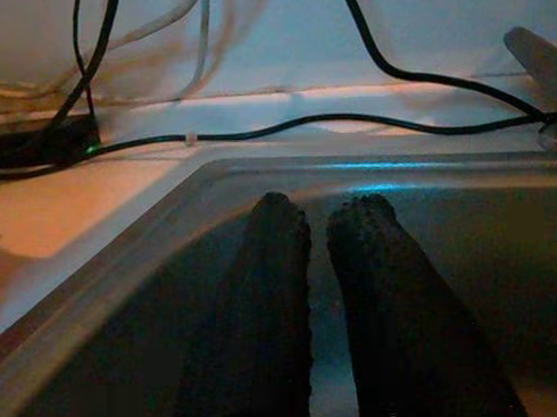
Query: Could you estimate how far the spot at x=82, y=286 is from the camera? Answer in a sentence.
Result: Along the camera's viewing axis, the spot at x=82, y=286 is 223 mm out.
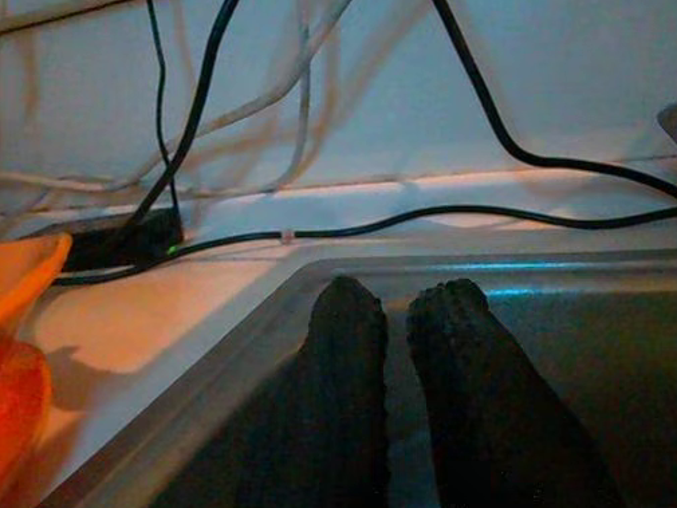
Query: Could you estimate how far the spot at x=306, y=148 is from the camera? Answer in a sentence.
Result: Along the camera's viewing axis, the spot at x=306, y=148 is 416 mm out.
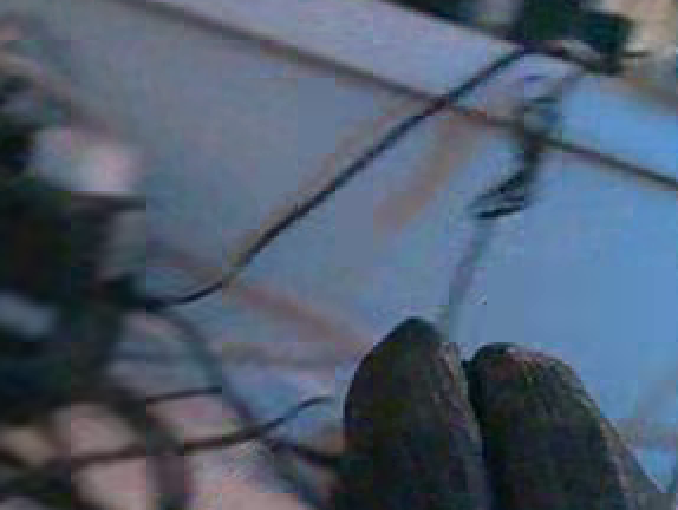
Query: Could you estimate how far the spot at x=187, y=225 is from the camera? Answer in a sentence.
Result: Along the camera's viewing axis, the spot at x=187, y=225 is 515 mm out.
